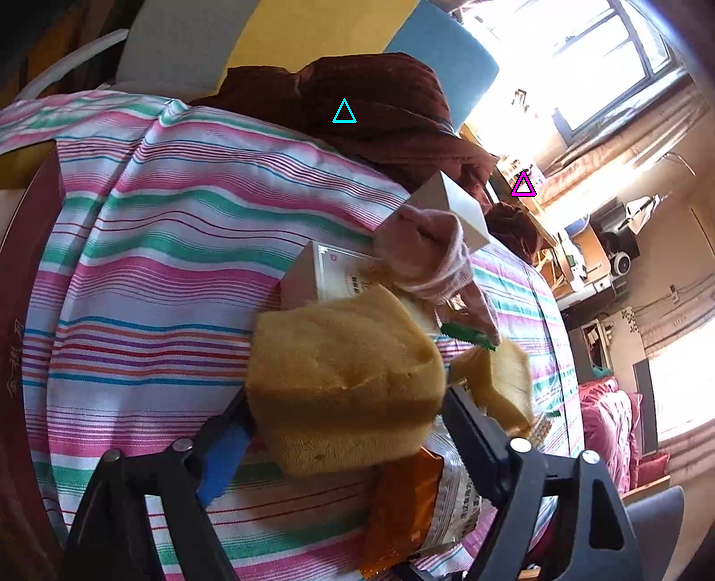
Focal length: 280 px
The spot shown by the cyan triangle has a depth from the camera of 269 mm.
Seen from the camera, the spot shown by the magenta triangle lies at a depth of 1023 mm.
